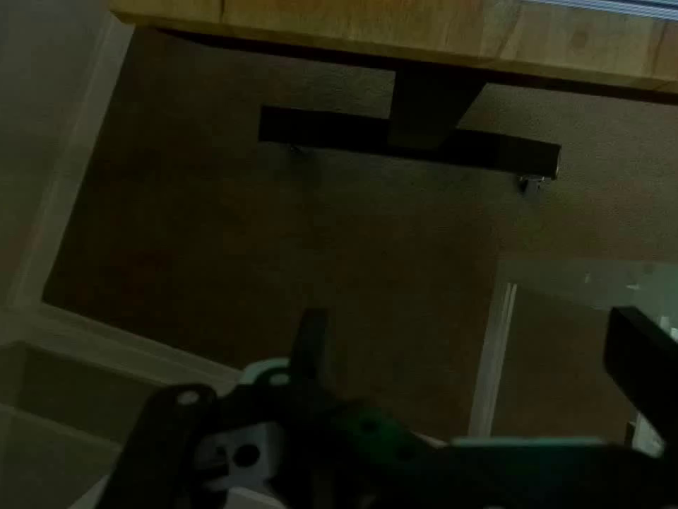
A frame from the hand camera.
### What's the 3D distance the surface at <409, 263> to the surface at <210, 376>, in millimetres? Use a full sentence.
The distance separating the surface at <409, 263> and the surface at <210, 376> is roughly 494 millimetres.

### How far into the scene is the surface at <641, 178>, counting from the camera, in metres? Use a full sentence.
From the lens, the surface at <641, 178> is about 1.12 metres away.

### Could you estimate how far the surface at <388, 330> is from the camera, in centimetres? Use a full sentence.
The distance from the camera to the surface at <388, 330> is 118 centimetres.

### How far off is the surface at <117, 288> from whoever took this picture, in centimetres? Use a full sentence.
From the lens, the surface at <117, 288> is about 124 centimetres away.

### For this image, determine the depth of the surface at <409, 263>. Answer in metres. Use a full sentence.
The camera is separated from the surface at <409, 263> by 1.17 metres.

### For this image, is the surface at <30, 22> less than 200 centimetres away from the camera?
yes

